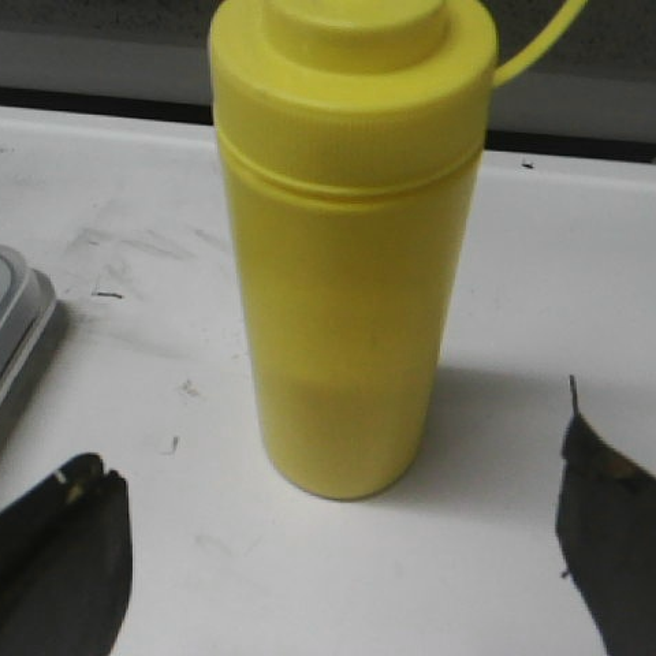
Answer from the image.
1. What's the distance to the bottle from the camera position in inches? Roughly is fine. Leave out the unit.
5
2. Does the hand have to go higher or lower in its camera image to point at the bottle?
up
